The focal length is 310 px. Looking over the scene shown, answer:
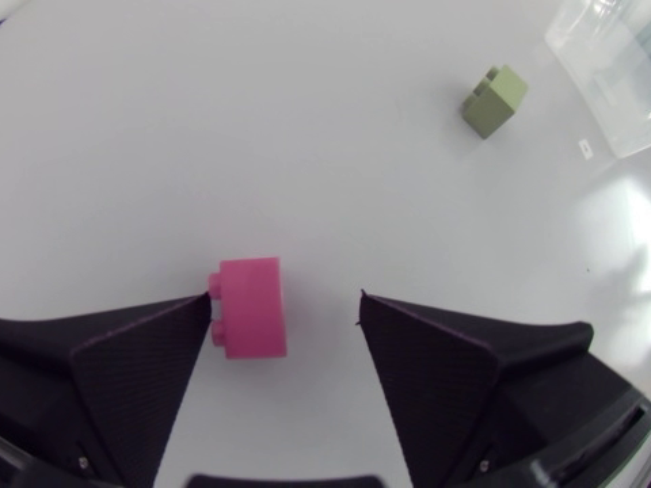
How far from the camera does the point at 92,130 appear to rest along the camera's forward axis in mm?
121

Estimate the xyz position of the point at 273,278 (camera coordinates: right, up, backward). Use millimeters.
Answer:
(-16, -11, -95)

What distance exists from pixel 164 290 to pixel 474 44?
9.71 inches

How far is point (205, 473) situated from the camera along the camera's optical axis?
0.104 metres

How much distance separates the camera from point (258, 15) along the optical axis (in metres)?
0.147

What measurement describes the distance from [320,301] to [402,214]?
53 millimetres

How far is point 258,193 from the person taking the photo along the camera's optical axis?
0.422 ft

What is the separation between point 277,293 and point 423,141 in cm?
10.7

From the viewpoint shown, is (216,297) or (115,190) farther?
(115,190)

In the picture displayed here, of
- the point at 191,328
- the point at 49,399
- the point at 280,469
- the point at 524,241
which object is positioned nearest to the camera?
the point at 49,399

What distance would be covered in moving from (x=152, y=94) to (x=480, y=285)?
194 mm

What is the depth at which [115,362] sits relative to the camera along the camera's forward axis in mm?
47

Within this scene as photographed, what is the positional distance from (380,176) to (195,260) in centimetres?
9.0

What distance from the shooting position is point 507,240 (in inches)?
5.64

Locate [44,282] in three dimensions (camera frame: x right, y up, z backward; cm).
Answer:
(-13.9, -2.3, -10.5)

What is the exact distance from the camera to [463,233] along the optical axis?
5.50 inches

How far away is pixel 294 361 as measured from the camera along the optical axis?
119 mm

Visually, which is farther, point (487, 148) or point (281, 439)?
point (487, 148)

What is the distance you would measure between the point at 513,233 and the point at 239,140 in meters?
0.149

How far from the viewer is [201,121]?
13.1cm

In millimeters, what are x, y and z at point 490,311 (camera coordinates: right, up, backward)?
(83, -34, -135)

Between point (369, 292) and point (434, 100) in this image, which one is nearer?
point (369, 292)

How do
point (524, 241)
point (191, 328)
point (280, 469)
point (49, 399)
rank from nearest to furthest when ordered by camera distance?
point (49, 399) < point (191, 328) < point (280, 469) < point (524, 241)
